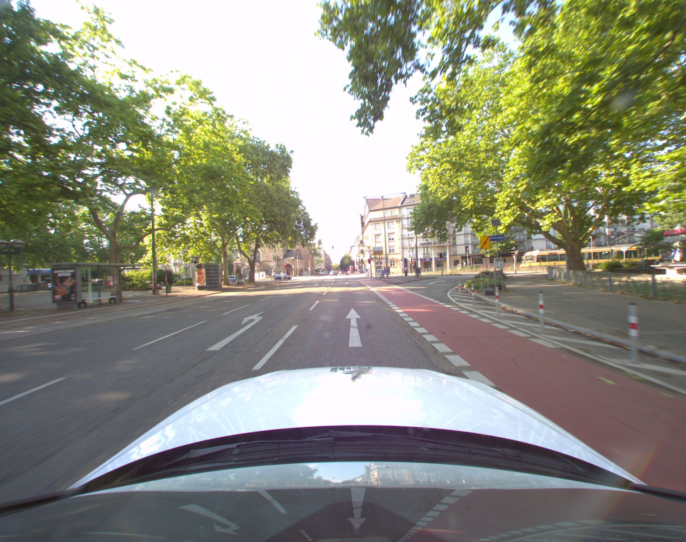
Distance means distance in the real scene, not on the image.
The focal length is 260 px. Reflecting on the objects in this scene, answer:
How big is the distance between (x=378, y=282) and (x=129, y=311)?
19757 mm

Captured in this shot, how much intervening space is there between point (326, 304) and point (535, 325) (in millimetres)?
7372

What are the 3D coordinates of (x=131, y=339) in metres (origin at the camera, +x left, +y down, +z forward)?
(5.27, 1.67, 6.26)

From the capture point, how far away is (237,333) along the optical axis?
629 centimetres

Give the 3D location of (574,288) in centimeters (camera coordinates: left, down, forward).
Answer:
(-1148, 94, 1301)

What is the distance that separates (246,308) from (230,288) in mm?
20312

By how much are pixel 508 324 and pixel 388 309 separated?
3.88m

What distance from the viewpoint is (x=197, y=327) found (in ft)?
24.4

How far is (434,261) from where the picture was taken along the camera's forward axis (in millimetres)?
69086

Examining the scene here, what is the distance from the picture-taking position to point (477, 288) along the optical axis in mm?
14662

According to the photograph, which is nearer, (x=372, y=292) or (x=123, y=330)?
(x=123, y=330)

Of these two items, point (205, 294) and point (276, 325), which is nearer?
point (276, 325)

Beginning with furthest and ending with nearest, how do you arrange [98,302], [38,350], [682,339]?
[98,302], [38,350], [682,339]

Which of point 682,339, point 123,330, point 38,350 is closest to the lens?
point 682,339

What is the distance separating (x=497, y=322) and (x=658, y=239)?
1467 inches

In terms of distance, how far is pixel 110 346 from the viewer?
5.60 meters

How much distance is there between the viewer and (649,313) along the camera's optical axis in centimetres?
674

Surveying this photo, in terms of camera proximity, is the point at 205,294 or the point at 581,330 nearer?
the point at 581,330

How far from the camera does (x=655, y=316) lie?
6447mm

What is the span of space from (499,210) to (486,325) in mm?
19009

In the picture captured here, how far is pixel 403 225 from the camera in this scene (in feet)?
236

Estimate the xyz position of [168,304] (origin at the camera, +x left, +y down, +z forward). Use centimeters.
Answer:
(1142, 219, 1635)

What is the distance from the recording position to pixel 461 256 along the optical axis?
69.9m
